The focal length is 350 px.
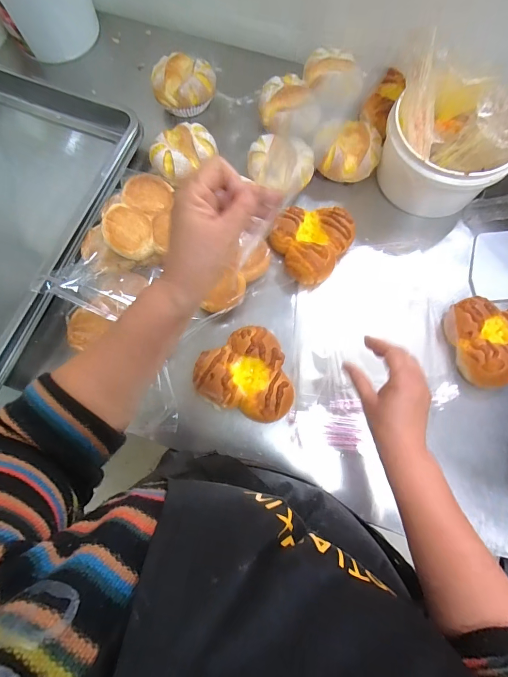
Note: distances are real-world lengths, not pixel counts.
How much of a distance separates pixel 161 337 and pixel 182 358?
0.939 feet

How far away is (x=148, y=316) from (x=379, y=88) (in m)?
0.68

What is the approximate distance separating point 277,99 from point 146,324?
56.3cm

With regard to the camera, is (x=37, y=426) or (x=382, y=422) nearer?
(x=37, y=426)

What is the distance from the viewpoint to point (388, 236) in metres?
0.76

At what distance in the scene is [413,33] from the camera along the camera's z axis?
0.56 metres

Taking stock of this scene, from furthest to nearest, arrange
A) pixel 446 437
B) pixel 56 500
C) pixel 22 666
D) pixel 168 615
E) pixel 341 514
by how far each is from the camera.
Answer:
pixel 446 437 > pixel 341 514 > pixel 56 500 > pixel 168 615 > pixel 22 666

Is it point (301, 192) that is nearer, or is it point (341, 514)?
point (341, 514)

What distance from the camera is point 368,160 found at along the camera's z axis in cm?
62.5

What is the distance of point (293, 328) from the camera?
1.921ft

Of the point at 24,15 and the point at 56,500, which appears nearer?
the point at 56,500

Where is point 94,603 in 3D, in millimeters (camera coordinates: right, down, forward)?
(-72, 120, 160)

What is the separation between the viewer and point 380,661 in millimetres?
183

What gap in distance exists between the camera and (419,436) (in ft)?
1.23

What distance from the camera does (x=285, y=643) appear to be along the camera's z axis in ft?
0.58

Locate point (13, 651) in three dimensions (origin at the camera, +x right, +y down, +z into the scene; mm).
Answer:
(-91, 118, 134)

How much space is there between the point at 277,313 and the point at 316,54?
0.53 m

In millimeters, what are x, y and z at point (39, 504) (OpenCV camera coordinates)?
(-140, 108, 231)

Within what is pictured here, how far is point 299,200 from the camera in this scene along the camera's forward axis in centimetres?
64.9

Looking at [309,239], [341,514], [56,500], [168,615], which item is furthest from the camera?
[309,239]

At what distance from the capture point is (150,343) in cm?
30.5

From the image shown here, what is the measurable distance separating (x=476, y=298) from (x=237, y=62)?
66.1 cm

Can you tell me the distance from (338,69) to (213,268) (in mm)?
597
